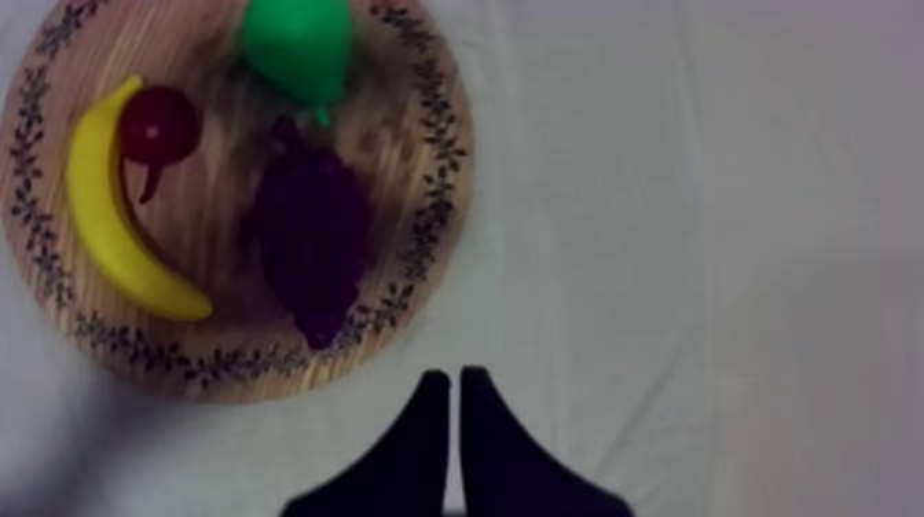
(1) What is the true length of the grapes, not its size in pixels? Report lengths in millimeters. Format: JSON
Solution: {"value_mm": 89}
